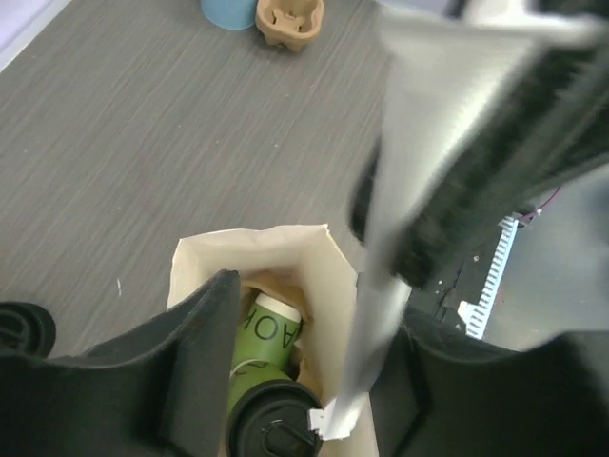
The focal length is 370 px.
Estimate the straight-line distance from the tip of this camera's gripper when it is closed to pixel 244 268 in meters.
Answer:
0.254

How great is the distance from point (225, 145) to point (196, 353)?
0.534 meters

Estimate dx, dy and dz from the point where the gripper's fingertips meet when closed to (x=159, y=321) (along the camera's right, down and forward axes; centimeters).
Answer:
(-3.4, 0.5, -5.5)

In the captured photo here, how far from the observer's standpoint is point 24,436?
0.122ft

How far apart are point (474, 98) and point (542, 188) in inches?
0.73

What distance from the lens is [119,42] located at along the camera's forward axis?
1.961ft

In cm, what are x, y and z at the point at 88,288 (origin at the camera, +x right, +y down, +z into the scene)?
(-28.9, 7.8, 49.5)

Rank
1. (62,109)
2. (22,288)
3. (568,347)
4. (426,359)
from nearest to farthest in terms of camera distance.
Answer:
(568,347)
(426,359)
(22,288)
(62,109)

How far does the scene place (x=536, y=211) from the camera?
64.3 cm

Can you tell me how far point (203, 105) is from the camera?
59.4cm

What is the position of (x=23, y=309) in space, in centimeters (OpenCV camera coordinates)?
(-33.9, 9.5, 44.4)

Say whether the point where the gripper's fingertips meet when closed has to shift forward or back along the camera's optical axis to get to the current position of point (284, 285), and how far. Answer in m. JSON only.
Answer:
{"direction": "forward", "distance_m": 0.306}

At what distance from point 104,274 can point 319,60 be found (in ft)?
1.608

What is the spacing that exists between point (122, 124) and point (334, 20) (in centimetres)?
41.9

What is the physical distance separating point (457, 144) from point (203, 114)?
1.960 ft

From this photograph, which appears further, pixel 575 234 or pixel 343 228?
pixel 575 234

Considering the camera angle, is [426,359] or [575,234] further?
[575,234]

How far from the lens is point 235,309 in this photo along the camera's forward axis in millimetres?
133

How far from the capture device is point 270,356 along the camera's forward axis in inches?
16.84

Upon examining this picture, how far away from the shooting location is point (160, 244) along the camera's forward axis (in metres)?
0.527

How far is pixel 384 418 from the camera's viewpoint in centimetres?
9.5

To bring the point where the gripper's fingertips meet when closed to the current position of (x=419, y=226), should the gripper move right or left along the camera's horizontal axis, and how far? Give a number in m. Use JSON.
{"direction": "right", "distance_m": 0.020}

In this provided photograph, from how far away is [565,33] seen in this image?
0.042 m

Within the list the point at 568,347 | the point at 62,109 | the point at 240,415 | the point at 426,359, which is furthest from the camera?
the point at 62,109

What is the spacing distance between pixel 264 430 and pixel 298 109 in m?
0.485

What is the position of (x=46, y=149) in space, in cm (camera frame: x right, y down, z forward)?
(-37.4, -11.6, 53.3)
